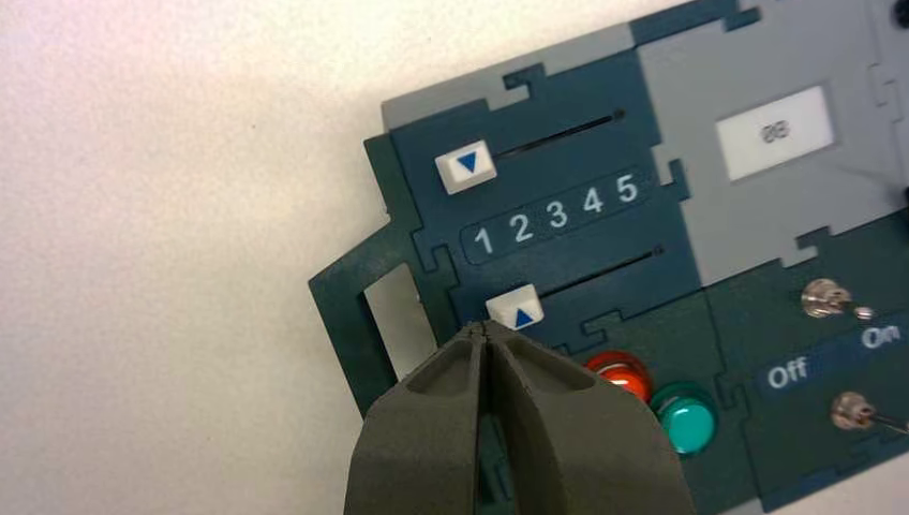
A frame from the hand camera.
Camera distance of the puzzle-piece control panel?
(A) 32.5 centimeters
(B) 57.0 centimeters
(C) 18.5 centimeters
C
